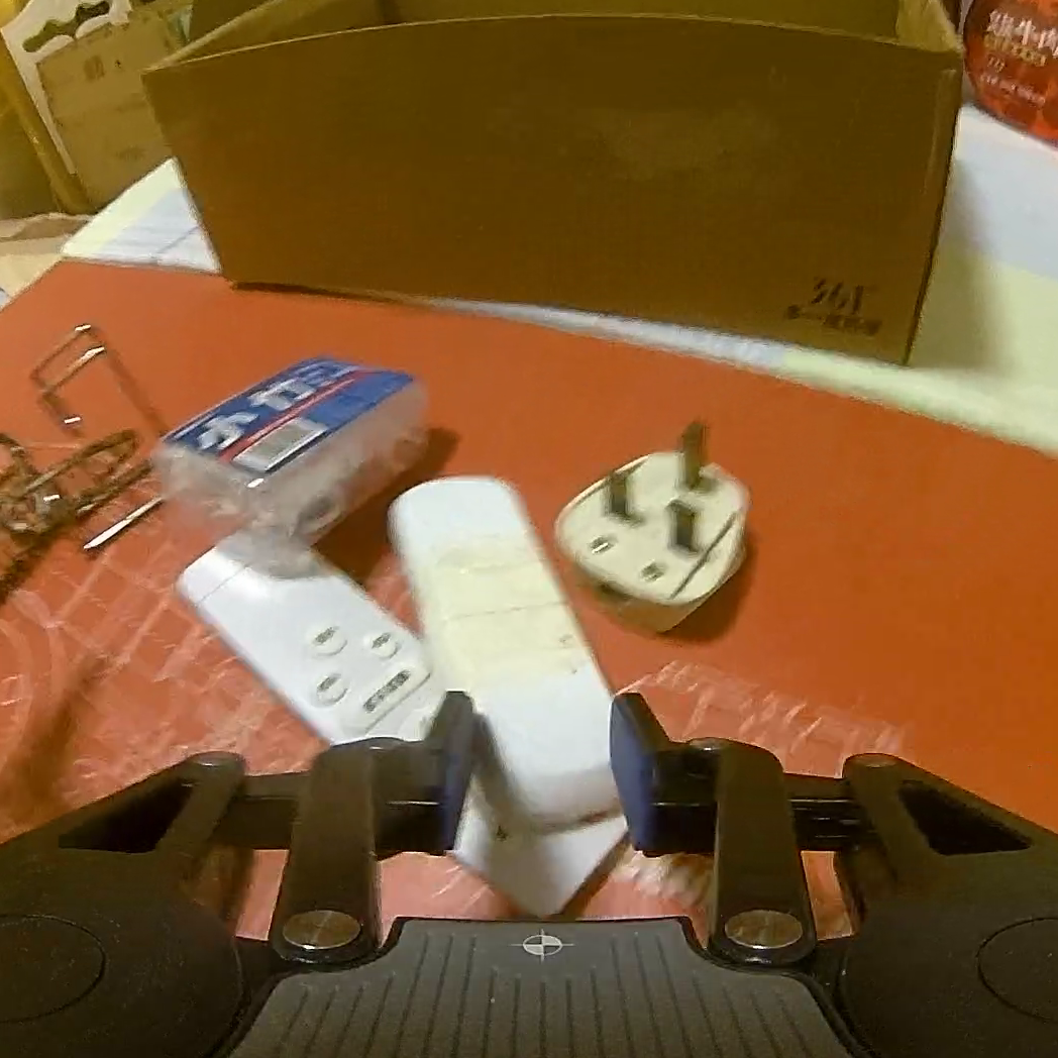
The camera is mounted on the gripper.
For a two-finger grasp, how wide is the white plug? A rough figure will do. Don't use digits.
five centimetres
Estimate depth: the cardboard box located at (657, 126). A rough figure will do. Don't use digits.
twenty-two centimetres
please estimate depth for the white plug
A rough figure will do. Don't use digits.
twenty-one centimetres
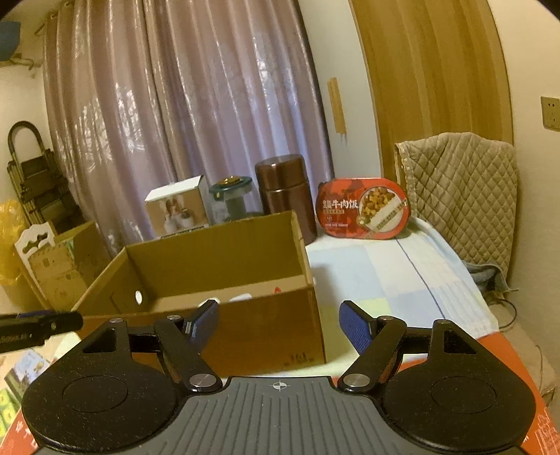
For a two-finger grasp, how wide is the red ready-meal tray? A rough figure will do. Don't use digits.
thirteen centimetres
Estimate depth: the quilted beige cover. A rough figure will do. Don't use digits.
fifty-three centimetres
please estimate depth for the red ready-meal tray
A rough figure will do. Don't use digits.
fifty-four centimetres
